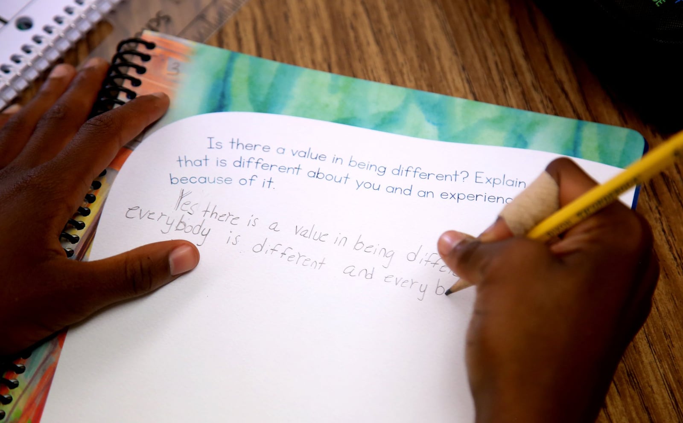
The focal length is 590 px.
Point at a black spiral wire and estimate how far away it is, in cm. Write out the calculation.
Position in the image: (104, 106)
Opposite edges: (0, 382), (134, 38)
Apparent size = sqrt((134 - 0)^2 + (382 - 38)^2) = 369 px
True size: about 14.5 cm
Depth = focal length * true size / apparent size = 590 * 14.5 / 369 = 23.2 cm
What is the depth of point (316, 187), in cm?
21.2
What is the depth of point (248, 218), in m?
0.209
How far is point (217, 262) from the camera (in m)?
0.204
